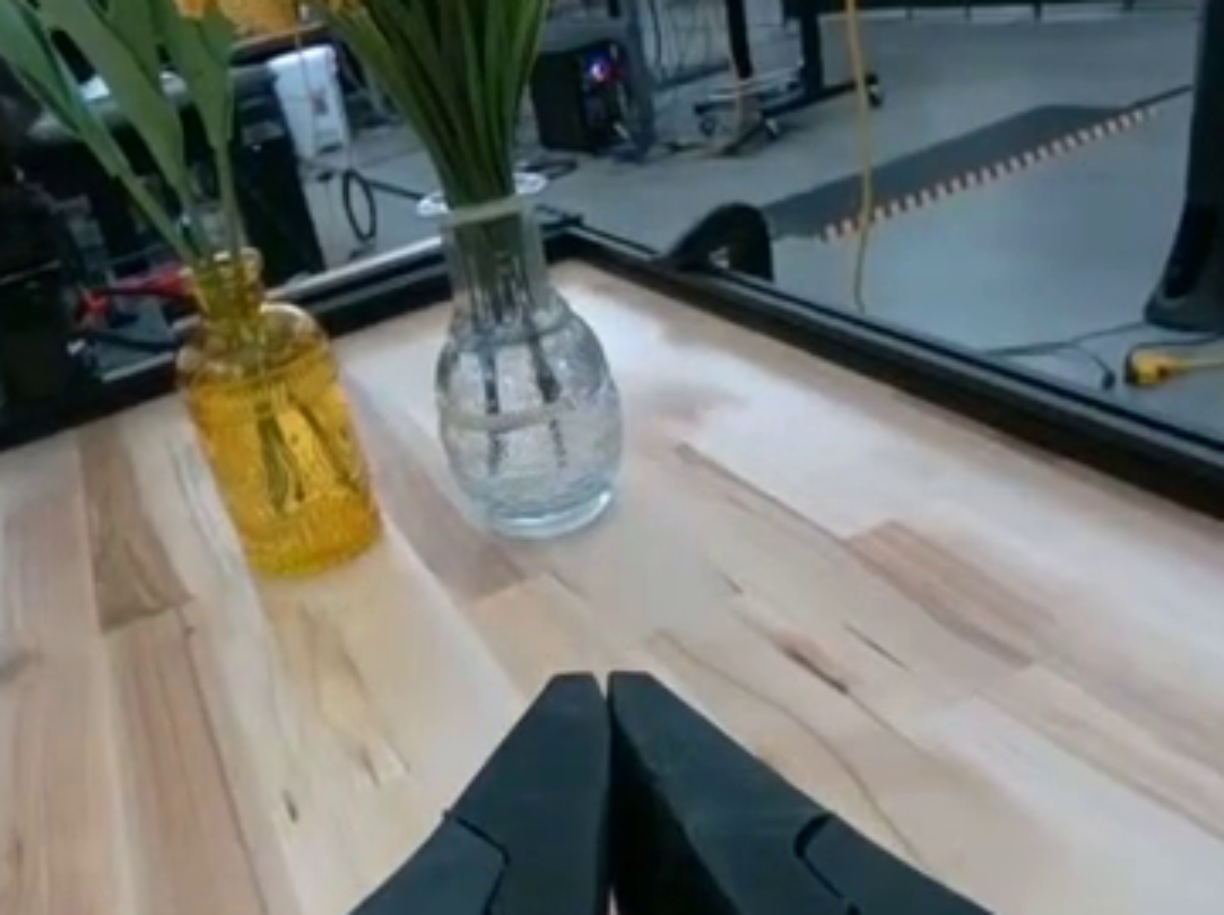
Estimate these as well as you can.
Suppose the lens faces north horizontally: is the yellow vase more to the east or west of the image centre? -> west
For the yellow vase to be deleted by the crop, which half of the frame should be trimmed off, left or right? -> left
